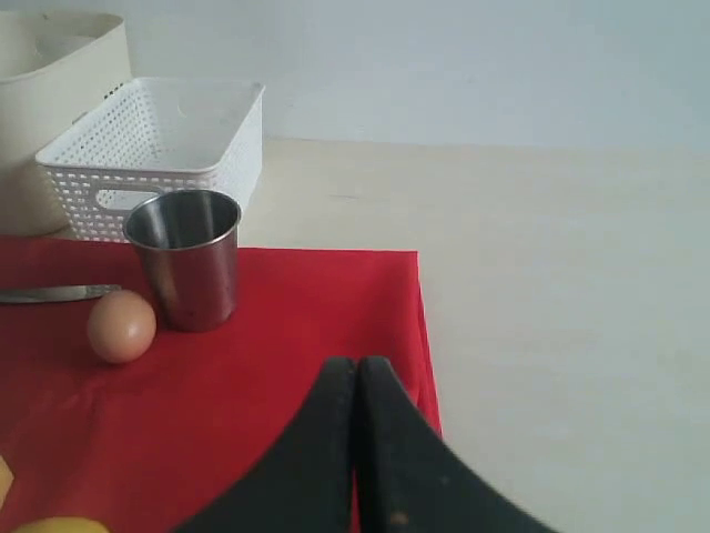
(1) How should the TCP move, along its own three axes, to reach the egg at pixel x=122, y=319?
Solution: left: 14.7 cm; down: 9.9 cm; forward: 21.9 cm
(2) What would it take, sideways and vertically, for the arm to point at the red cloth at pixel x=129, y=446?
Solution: left: 12.7 cm; down: 15.0 cm
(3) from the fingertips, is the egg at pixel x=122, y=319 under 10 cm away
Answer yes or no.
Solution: no
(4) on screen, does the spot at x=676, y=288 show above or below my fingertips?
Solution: above
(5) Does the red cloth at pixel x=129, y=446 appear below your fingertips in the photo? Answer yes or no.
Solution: yes
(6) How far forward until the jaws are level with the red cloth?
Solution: approximately 15.9 cm
